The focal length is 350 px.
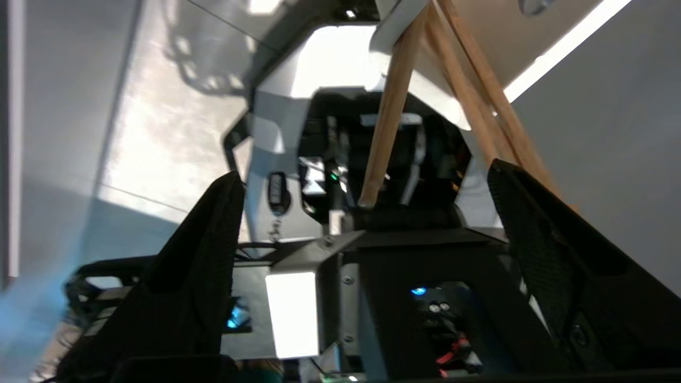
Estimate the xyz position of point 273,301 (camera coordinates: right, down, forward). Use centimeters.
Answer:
(-7.3, 11.8, 38.8)

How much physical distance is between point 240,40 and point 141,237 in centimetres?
75.2

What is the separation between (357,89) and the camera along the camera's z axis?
525 mm

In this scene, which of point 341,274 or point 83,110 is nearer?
point 341,274

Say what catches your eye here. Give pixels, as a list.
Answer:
- white cup [396,27]

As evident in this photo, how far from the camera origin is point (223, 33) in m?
0.673

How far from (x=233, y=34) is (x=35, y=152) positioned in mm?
398

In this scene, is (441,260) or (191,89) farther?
(191,89)

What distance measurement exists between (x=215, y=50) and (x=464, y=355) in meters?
0.691

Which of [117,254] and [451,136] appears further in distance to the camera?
[117,254]

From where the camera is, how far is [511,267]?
0.384 m

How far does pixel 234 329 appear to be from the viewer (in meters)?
0.411

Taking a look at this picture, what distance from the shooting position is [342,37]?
0.473 metres

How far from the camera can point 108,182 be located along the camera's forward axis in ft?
3.075

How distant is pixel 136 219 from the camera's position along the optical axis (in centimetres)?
104.4

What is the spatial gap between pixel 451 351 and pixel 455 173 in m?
0.377

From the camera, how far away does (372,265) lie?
1.231ft

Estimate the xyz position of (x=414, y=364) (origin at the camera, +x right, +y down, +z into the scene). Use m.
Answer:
(0.061, 0.136, 0.277)
